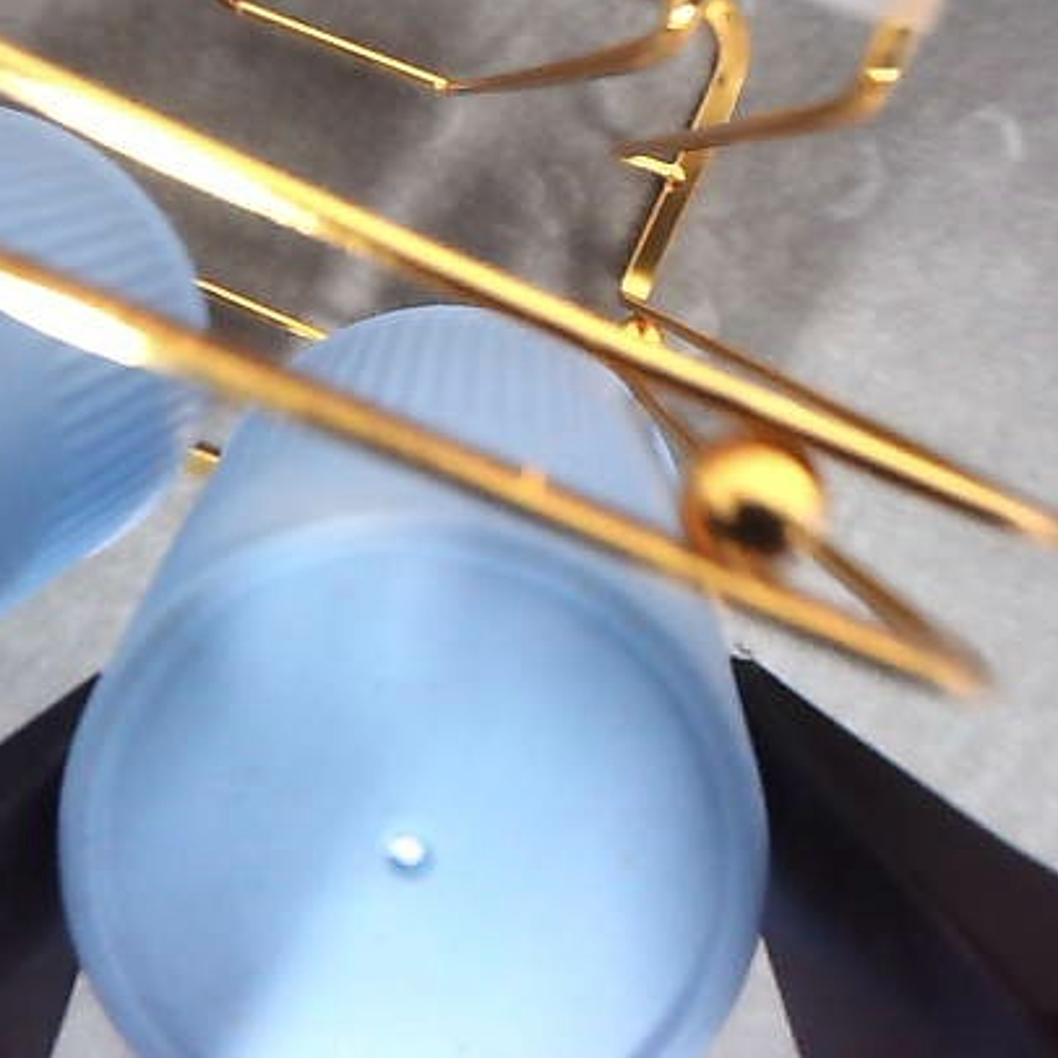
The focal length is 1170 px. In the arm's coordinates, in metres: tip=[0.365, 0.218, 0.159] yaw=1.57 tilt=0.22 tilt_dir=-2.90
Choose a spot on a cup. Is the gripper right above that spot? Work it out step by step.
Cup: at (407, 827)
Going straight down, the gripper lands at: (426, 711)
Gap right in the picture ≈ 0.000 m
Gap up in the picture ≈ 0.004 m
Picture right, in the arm's axes = (cos(yaw), sin(yaw)) = (cos(1.57), sin(1.57)) = (0.001, 1.000)
Picture up, in the arm's axes = (-sin(yaw), cos(yaw)) = (-1.000, 0.001)
Move = gap right × picture right + gap up × picture up = 0.000 × (0.001, 1.000) + 0.004 × (-1.000, 0.001) = (-0.004, 0.000) m
New position = tip + move = (0.365, 0.218) + (-0.004, 0.000) = (0.361, 0.218) m
Length of the move = √((-0.004)² + 0.000²) = 0.004 m
Lined up (within 0.02 m)? 0.004 < 0.02, so yes
